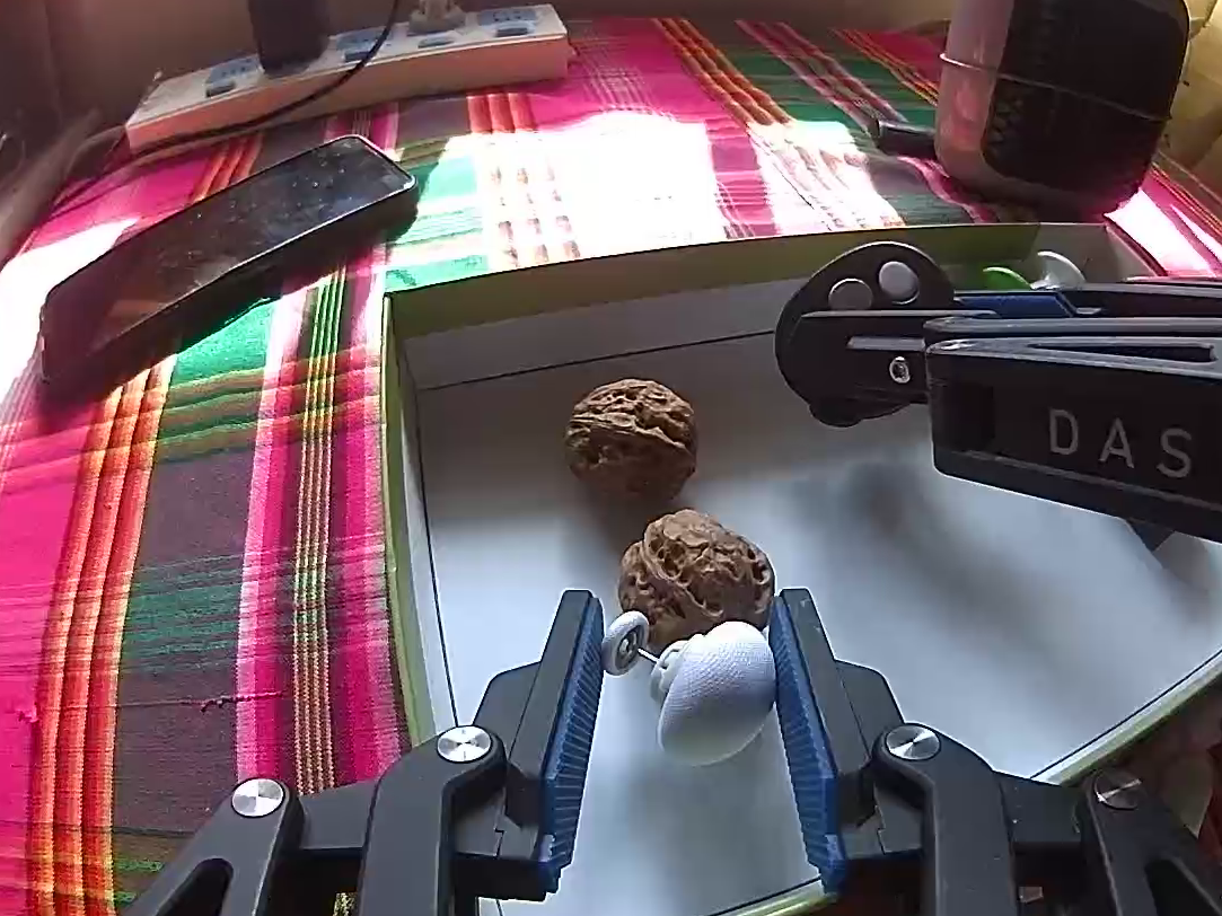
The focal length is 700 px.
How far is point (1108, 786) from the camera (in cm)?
6.3
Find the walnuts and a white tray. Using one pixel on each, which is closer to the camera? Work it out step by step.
Walnuts: pixel (630, 439), depth ≈ 14.6 cm
White tray: pixel (458, 390), depth ≈ 17.9 cm
Compare the depths: 14.6 < 17.9
Closer to the camera: walnuts
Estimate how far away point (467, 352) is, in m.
0.174
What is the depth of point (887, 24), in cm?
49.8
